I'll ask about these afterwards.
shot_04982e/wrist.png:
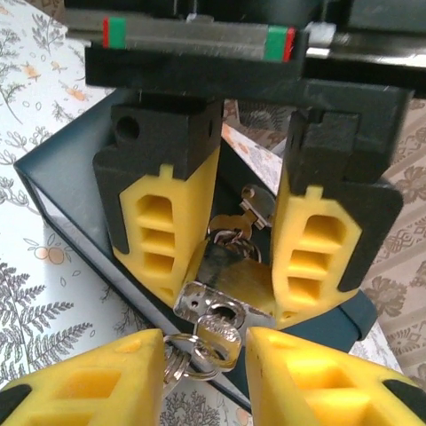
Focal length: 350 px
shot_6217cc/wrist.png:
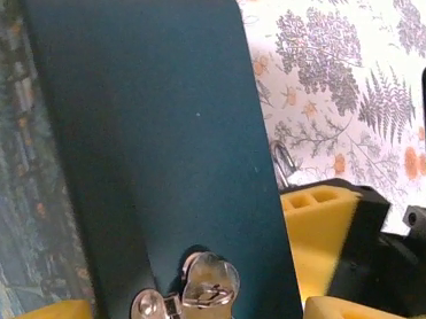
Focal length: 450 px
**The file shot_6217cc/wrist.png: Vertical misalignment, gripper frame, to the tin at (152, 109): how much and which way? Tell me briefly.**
Just 3.4 centimeters up.

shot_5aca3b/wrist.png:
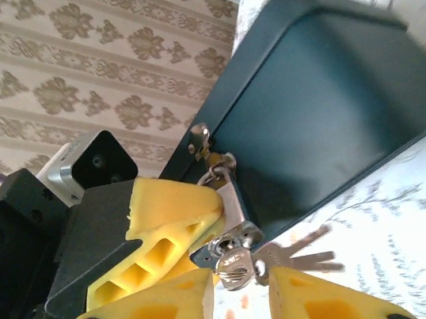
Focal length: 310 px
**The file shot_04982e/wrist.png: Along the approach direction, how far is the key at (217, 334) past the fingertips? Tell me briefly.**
Estimated 1.2 centimeters.

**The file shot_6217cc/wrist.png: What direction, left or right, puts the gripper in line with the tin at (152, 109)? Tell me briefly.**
I'd say left.

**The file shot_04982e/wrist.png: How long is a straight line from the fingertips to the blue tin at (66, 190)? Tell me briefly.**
8.1 centimeters.

